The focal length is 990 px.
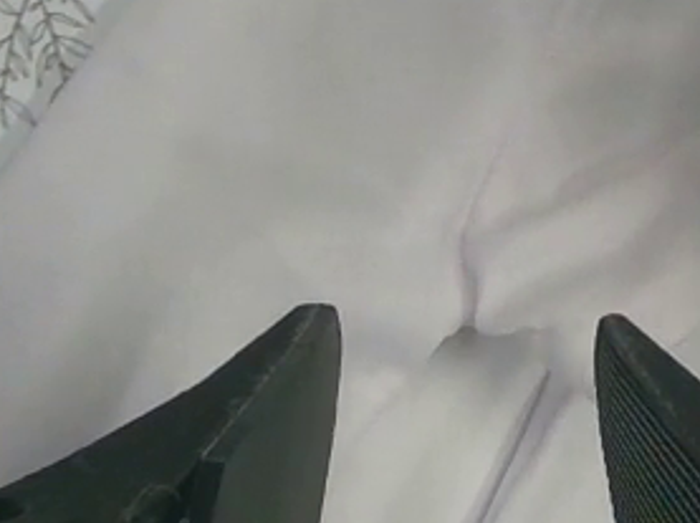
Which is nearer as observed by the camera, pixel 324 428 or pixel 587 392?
pixel 324 428

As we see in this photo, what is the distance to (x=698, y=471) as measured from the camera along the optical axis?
83 mm

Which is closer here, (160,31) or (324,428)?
(324,428)

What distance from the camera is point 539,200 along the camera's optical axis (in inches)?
11.02

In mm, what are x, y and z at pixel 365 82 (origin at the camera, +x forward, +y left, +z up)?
(255, -4, 46)

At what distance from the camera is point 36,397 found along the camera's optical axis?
21.6 centimetres

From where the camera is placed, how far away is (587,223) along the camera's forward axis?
0.927 ft

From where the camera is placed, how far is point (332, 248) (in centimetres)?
24.9

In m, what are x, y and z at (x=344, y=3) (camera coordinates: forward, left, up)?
(0.252, 0.001, 0.066)

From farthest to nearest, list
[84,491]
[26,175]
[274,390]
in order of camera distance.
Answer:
[26,175]
[274,390]
[84,491]

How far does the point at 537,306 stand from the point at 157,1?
128mm

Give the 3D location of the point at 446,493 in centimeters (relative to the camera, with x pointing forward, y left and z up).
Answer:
(26.4, -2.6, -6.1)

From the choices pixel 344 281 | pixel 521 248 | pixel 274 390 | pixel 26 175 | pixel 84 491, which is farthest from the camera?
pixel 521 248

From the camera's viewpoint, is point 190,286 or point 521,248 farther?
point 521,248

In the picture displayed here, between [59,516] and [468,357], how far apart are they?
20.0 centimetres

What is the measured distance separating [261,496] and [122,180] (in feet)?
0.448

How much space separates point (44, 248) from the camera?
0.710 feet

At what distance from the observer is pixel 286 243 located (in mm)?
243

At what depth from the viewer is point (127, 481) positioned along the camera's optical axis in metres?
0.086

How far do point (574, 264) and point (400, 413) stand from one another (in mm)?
67

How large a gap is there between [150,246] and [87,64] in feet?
0.137

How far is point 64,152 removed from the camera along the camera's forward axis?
219 mm

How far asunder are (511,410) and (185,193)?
10.9cm
